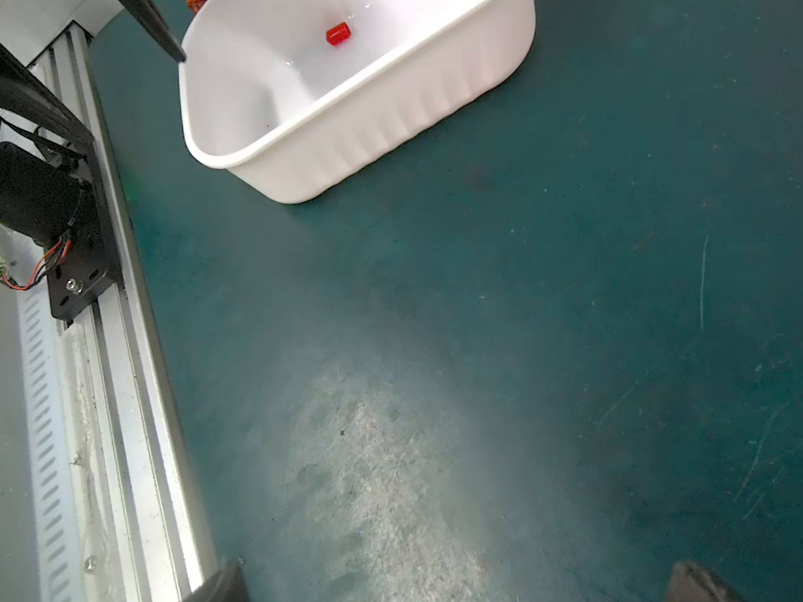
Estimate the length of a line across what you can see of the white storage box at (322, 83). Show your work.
Real size ≈ 22.7 cm
Edge pixels: (180, 83), (499, 83)
Size in pixels = 499 − 180 = 319 px
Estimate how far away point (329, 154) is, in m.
0.298
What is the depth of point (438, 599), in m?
0.223
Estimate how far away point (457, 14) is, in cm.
24.3
